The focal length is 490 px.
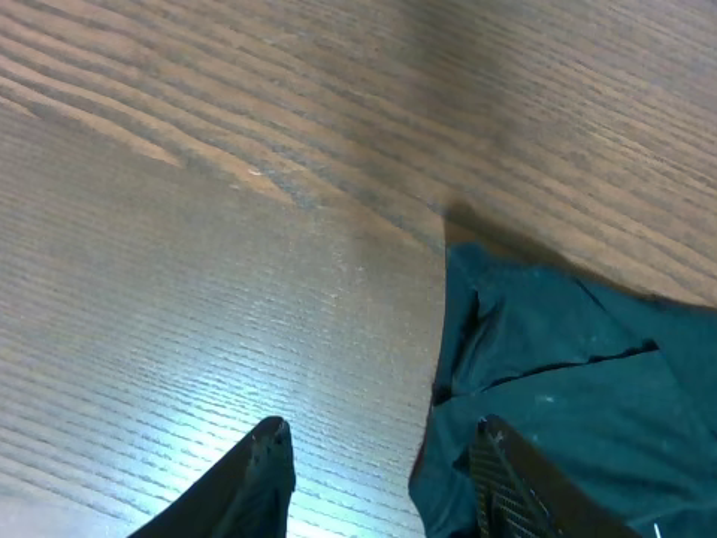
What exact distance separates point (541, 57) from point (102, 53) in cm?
23.6

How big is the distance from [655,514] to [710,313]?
0.394 ft

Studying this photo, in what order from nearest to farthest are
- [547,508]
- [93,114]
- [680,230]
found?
[547,508], [93,114], [680,230]

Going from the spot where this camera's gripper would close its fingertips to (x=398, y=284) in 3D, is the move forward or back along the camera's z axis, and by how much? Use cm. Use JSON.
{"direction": "forward", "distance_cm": 16.7}

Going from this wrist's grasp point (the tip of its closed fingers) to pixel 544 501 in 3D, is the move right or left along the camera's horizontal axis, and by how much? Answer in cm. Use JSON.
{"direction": "right", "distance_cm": 1.9}

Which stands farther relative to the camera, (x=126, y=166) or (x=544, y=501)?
(x=126, y=166)

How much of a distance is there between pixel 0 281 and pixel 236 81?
0.509ft

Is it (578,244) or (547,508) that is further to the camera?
(578,244)

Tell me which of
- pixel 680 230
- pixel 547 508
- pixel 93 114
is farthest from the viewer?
pixel 680 230

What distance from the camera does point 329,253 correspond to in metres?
0.260

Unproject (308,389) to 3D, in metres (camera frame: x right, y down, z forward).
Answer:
(-0.026, 0.063, 0.257)

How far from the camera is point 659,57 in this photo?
0.275m

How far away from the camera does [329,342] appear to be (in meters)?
0.259

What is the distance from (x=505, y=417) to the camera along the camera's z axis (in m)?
0.263

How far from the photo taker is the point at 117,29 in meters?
0.255

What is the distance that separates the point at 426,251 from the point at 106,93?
0.185 metres

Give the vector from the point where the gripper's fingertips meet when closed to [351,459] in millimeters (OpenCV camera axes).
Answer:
(-7, 67, 163)

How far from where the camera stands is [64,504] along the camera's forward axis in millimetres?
248

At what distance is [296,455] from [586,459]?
0.161 metres

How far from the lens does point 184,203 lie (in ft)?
0.837

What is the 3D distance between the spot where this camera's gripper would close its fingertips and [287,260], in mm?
172

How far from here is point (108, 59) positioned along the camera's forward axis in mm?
254

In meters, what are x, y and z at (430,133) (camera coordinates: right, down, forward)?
(0.040, -0.074, 0.265)

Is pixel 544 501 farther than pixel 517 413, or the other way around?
pixel 517 413

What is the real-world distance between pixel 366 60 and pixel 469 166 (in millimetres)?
80

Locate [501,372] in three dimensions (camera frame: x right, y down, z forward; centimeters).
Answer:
(7.9, 5.7, 26.3)

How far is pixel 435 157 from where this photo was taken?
0.868 feet
